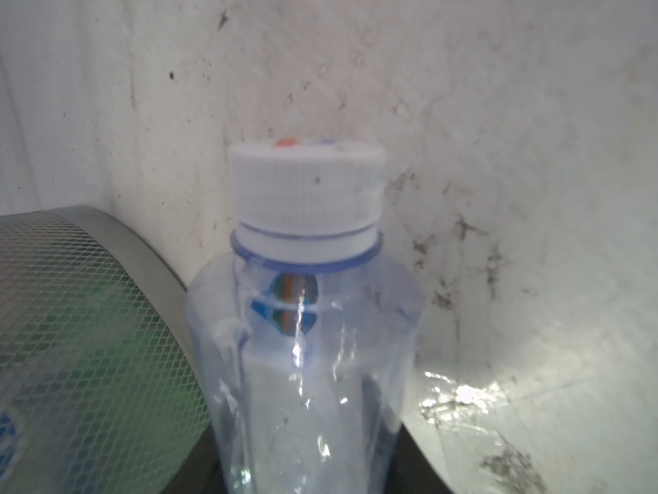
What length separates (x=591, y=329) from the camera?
2.99 inches

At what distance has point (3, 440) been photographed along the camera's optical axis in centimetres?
7.2

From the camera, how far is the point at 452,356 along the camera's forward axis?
0.303 feet

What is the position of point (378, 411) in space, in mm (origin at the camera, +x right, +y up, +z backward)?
(14, -45, -85)

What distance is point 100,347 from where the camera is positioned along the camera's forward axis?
0.099m

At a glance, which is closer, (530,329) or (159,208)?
(530,329)

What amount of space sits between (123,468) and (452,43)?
0.158 m

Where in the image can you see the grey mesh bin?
[18, 321]

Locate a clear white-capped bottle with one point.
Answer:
(309, 299)

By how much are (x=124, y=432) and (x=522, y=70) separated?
0.517 feet

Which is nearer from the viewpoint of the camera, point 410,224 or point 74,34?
point 410,224

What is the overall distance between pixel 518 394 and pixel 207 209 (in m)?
0.123

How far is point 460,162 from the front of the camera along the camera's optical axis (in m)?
0.075

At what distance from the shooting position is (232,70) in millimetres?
90

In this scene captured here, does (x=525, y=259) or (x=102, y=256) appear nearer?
(x=525, y=259)

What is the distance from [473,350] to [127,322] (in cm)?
13.0

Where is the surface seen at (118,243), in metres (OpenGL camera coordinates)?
(-0.105, 0.001, -0.128)

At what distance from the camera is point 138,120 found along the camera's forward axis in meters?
0.113

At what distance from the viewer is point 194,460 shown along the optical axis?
6.2 centimetres
